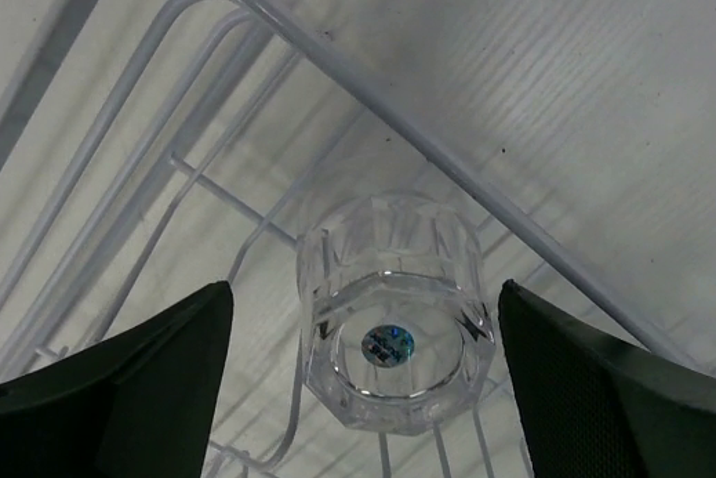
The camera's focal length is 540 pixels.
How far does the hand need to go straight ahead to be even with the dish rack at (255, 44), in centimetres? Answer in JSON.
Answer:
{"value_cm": 9.1}
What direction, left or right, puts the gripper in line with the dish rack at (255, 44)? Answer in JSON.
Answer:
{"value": "left"}
